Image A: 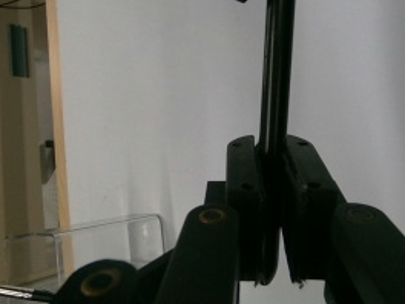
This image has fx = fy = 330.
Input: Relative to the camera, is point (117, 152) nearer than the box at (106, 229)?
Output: nope
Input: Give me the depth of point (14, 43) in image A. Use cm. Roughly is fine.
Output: 138 cm
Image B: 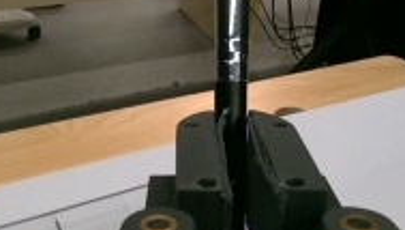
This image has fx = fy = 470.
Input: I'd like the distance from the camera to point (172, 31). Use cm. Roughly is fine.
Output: 201 cm
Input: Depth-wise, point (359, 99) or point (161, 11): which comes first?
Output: point (359, 99)
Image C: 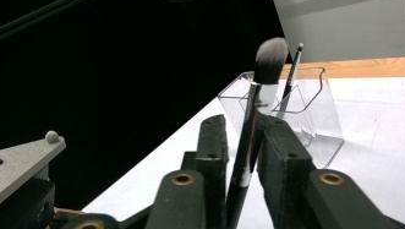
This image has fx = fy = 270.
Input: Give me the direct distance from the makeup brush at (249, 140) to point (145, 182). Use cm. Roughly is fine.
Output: 40 cm
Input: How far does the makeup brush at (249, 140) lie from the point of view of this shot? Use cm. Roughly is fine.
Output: 9 cm
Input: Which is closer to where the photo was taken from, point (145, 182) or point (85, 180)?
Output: point (145, 182)
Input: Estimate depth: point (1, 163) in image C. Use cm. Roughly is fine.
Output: 12 cm
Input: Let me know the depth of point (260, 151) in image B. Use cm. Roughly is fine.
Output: 9 cm
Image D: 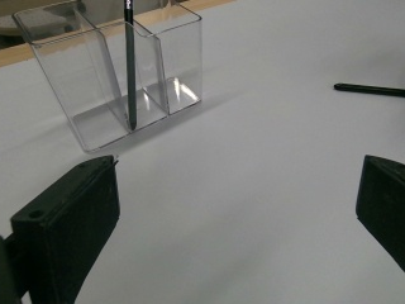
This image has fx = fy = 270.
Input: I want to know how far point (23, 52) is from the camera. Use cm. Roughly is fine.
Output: 39 cm
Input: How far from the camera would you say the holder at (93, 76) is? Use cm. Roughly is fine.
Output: 20 cm
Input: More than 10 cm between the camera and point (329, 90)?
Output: yep
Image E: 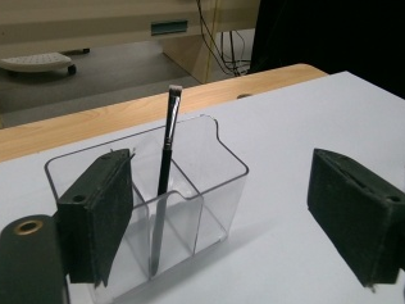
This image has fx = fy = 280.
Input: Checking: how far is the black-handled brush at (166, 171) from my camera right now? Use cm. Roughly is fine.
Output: 21 cm
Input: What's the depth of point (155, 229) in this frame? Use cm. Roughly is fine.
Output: 18 cm
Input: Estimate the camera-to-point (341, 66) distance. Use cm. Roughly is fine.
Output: 132 cm
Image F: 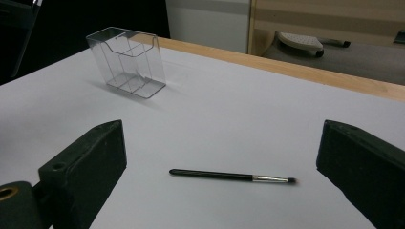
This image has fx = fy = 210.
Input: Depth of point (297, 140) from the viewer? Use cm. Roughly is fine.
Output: 29 cm
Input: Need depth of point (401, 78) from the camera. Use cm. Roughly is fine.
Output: 138 cm
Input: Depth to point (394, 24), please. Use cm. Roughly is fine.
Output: 104 cm
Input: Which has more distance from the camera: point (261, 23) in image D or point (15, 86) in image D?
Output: point (261, 23) in image D
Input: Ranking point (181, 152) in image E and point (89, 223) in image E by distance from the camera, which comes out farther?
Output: point (181, 152) in image E
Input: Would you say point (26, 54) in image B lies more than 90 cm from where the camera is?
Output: yep
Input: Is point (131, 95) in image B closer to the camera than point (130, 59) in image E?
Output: yep
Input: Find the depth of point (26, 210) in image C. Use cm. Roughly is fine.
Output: 13 cm
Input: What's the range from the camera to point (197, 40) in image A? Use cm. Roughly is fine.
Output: 25 cm
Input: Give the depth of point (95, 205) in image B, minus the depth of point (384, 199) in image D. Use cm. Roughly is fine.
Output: 29 cm
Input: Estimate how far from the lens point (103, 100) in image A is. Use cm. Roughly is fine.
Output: 36 cm
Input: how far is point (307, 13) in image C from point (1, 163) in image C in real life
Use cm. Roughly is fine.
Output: 158 cm
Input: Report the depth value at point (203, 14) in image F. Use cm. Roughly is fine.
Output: 151 cm
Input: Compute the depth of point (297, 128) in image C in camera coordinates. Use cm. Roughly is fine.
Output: 27 cm
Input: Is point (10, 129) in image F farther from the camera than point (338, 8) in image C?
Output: nope
